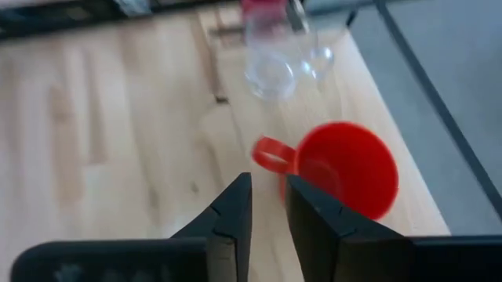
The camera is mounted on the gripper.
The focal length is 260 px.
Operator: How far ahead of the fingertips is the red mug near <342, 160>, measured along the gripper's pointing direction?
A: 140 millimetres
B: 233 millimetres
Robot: A
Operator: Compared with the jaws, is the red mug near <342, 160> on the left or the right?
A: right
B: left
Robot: A
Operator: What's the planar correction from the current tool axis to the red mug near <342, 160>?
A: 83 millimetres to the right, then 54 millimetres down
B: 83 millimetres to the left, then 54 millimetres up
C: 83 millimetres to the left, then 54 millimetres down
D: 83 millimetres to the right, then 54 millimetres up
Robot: A
